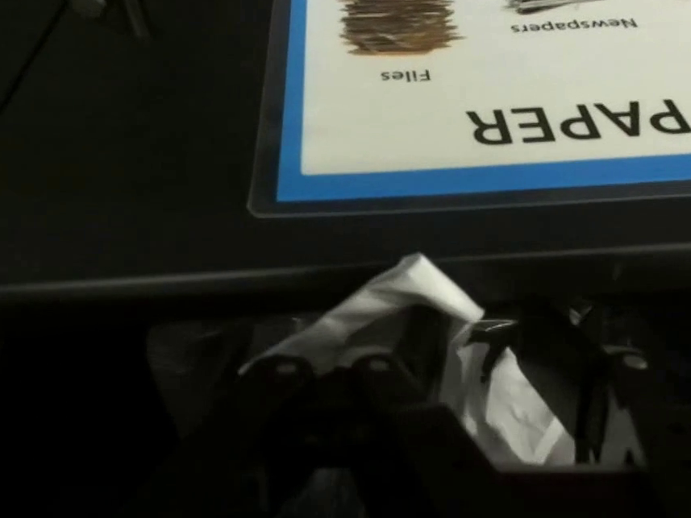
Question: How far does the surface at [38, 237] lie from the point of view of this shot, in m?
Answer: 0.166 metres

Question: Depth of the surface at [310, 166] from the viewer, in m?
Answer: 0.177 metres

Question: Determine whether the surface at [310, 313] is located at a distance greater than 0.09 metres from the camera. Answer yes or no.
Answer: yes

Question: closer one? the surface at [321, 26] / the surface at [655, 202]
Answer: the surface at [655, 202]

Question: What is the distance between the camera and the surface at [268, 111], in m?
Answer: 0.196 metres

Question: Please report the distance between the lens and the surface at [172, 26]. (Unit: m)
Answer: 0.237 metres

